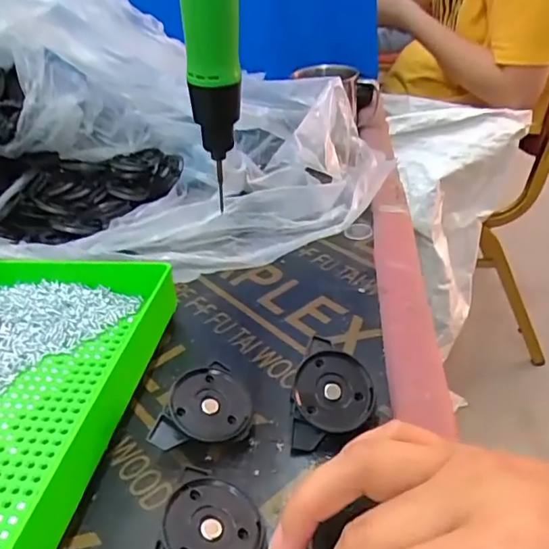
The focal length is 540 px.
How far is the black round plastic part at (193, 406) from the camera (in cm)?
28.4
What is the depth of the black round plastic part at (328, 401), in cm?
28.1
